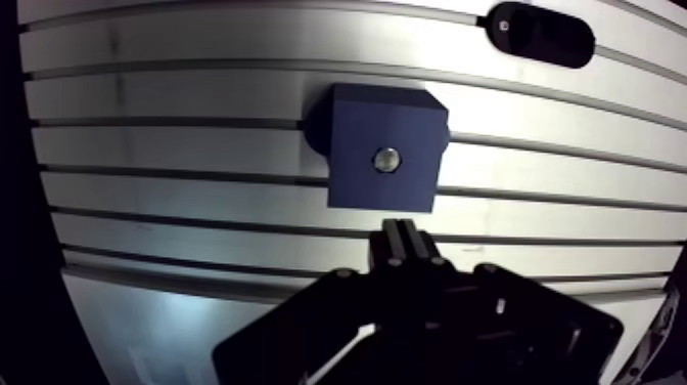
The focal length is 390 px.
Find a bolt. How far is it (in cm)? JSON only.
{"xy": [387, 157], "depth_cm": 25.2}
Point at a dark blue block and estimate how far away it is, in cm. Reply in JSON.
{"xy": [368, 118], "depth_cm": 24.2}
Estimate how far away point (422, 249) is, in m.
0.15
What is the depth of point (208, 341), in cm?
42.0
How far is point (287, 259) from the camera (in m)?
0.38
